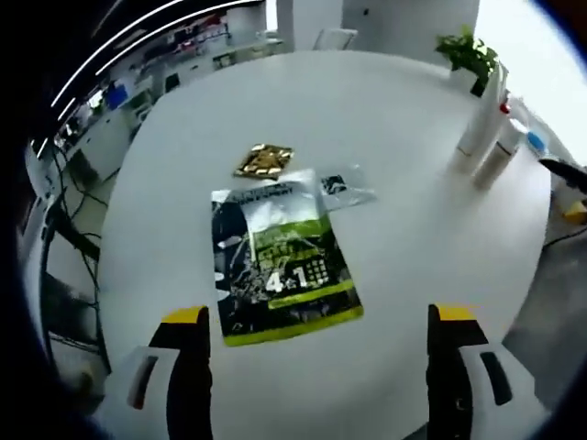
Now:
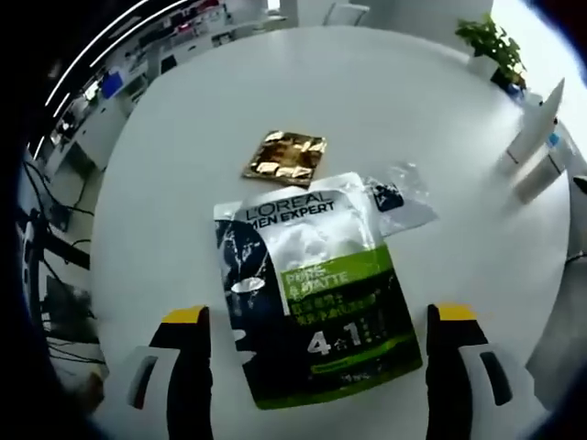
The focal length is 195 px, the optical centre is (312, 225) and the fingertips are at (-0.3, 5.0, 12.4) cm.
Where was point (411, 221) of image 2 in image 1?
[350, 200]
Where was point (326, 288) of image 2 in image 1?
[283, 242]
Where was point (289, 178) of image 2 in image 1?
[265, 174]
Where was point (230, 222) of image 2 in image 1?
[222, 203]
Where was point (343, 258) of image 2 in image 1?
[296, 223]
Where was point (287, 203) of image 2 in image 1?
[261, 190]
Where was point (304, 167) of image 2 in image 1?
[276, 167]
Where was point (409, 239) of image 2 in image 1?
[348, 213]
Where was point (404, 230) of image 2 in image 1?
[345, 207]
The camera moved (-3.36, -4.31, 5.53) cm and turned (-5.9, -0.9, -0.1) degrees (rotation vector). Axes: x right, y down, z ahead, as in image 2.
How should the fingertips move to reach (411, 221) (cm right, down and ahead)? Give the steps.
Same point in image 1: (350, 200)
Lens distortion: too large to triangulate
Depth by eye ≈ 14.3 cm
Right of the camera ≈ 8.0 cm
Down from the camera ≈ -0.3 cm
Offset = (right, down, depth) - fingertips = (8.0, -0.3, 14.3) - (-0.3, 5.0, 12.4) = (8.3, -5.3, 1.9) cm
Would the fingertips close on that exact spot? no
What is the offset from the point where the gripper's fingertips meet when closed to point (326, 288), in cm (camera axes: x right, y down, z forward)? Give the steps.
Same point in image 1: (283, 242)
Lens distortion: small
Corrected for the turn = (283, 242) rotated by (5.9, 0.9, 0.1) degrees = (286, 222)
Shift in y = 222 - 288 = -66 px
Pixels from centre = 222 - 225 = -3 px
Depth = (focal length × move down - pixels from centre × move ahead) / shift = (195 × (-4.31) - (-3) × 5.53) / (-66) = (-840.45 - (-16.59)) / (-66) = -823.86 / (-66) = 12.5 cm
Right of the camera ≈ 1.0 cm
Down from the camera ≈ 4.2 cm
Offset = (right, down, depth) - fingertips = (1.0, 4.2, 12.5) - (-0.3, 5.0, 12.4) = (1.3, -0.8, 0.1) cm
Would the fingertips close on that exact spot? yes
